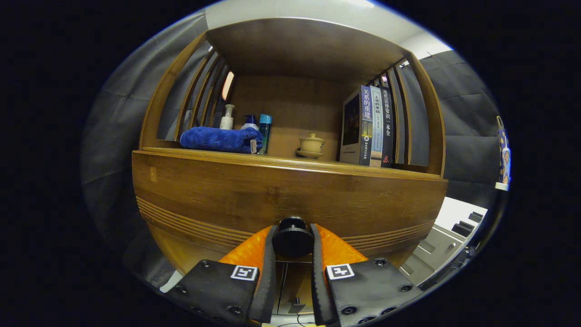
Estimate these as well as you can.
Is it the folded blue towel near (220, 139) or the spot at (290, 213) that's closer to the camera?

The closer one is the spot at (290, 213).

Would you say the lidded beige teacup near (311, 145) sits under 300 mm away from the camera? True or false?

False.

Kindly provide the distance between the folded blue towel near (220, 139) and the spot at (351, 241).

About 322 mm apart.

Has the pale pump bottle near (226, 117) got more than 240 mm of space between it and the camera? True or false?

True.

